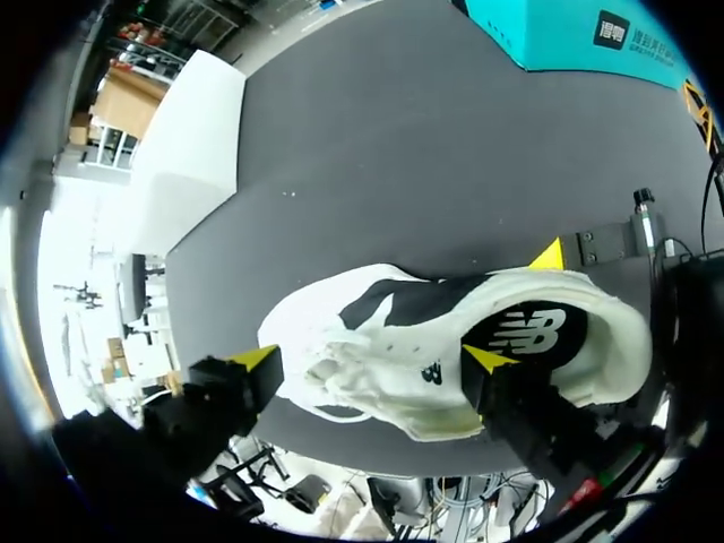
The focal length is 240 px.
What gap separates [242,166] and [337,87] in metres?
0.184

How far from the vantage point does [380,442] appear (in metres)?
0.209

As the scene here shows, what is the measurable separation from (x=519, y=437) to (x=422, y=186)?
19.3 cm

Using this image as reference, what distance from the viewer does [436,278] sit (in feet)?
0.627

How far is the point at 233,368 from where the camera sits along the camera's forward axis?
0.071 meters

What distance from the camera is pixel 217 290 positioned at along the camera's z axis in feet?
1.075

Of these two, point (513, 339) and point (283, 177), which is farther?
point (283, 177)

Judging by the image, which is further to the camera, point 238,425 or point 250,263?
point 250,263

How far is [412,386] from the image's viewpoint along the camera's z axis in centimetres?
11.0

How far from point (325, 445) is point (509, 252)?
0.303 meters

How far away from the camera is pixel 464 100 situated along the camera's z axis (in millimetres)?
176

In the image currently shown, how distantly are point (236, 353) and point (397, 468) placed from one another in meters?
0.277

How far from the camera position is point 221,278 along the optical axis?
0.322 m

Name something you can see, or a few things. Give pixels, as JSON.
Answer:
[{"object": "shoe", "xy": [373, 328]}]

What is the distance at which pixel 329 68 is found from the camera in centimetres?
24.5

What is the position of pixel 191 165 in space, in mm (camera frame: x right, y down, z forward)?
(-232, -133, 231)

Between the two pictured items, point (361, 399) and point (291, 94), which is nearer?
point (361, 399)

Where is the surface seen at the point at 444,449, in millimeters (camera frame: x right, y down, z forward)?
(78, 186, 180)
